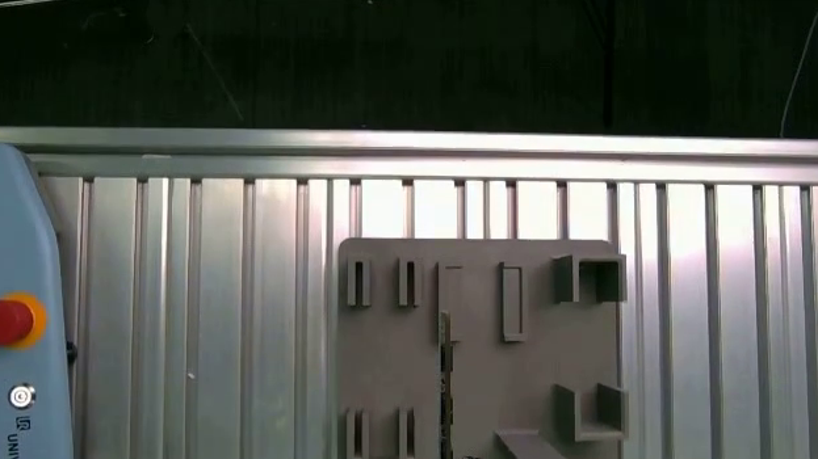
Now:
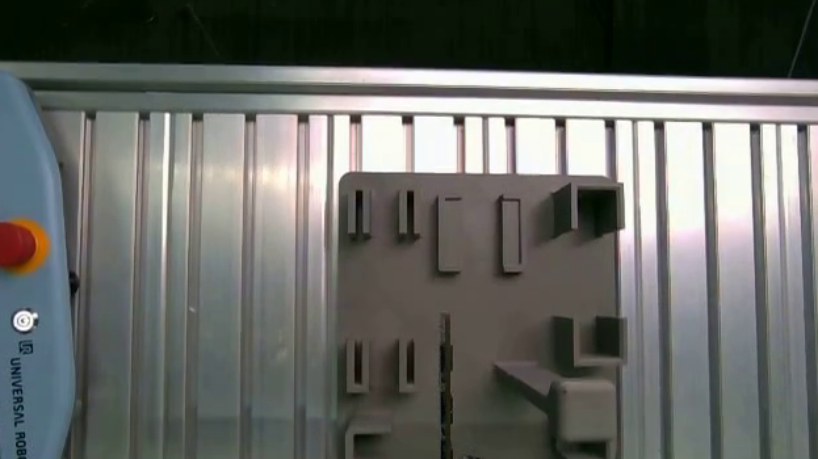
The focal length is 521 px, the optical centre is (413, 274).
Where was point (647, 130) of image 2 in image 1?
[649, 191]
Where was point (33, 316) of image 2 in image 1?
[30, 391]
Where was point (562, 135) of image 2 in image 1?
[564, 196]
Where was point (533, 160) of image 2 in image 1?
[534, 223]
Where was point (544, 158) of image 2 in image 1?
[545, 220]
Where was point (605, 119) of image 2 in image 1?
[607, 182]
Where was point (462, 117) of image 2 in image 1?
[463, 180]
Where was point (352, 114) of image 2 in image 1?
[352, 178]
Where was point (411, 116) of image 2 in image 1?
[411, 179]
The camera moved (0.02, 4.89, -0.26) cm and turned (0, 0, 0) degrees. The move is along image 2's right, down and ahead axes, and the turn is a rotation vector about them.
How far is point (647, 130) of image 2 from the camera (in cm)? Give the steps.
Same point in image 1: (649, 191)
Lens distortion: small
Without the rotation = (649, 191) rotated by (0, 0, 0) degrees = (649, 191)
Disparity in y = 191 - 130 = 61 px
Pixels from centre = 191 - 274 = -83 px
Depth = (focal length * move down - pixels from centre * move ahead) / disparity = (521 * 4.89 - (-83) * (-0.26)) / 61 = (2547.69 - 21.58) / 61 = 2526.11 / 61 = 41.4 cm
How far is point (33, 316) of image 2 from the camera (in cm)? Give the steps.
Same point in image 1: (30, 391)
Lens distortion: small
Without the rotation = (30, 391) rotated by (0, 0, 0) degrees = (30, 391)
Disparity in y = 391 - 316 = 75 px
Pixels from centre = 391 - 274 = 117 px
Depth = (focal length * move down - pixels from centre * move ahead) / disparity = (521 * 4.89 - 117 * (-0.26)) / 75 = (2547.69 - (-30.42)) / 75 = 2578.11 / 75 = 34.4 cm
